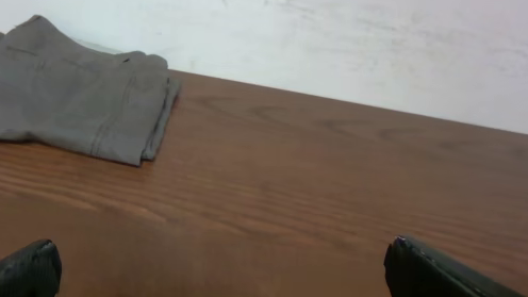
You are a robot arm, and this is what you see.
Is the gripper going to be short of the garment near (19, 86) even after moving 22 centimetres in the direction it points? (Y/N)
Y
lateral delta fingertips to the garment
From here, 25.1 centimetres to the left.
